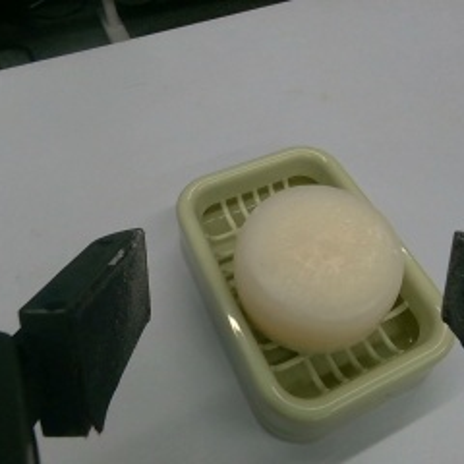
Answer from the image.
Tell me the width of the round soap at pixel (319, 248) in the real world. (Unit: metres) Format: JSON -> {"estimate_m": 0.064}
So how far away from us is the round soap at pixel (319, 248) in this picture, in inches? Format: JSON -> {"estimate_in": 6.2}
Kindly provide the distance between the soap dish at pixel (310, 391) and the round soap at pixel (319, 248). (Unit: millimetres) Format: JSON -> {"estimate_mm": 56}
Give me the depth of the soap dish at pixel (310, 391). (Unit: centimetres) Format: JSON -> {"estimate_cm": 16.4}
